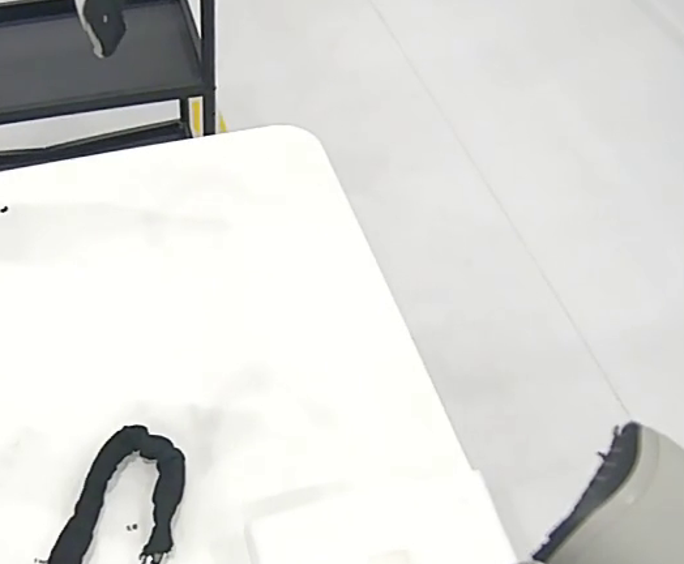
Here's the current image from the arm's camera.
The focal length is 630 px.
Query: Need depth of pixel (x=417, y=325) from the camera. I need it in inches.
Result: 56.9 inches or so.
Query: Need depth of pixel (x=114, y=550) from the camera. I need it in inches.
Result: 18.6 inches or so.
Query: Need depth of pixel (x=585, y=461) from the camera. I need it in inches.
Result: 51.0 inches or so.
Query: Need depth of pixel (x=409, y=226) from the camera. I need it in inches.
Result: 64.2 inches or so.
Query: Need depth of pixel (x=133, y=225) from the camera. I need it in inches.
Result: 27.2 inches or so.
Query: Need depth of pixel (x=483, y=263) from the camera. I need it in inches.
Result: 62.8 inches or so.
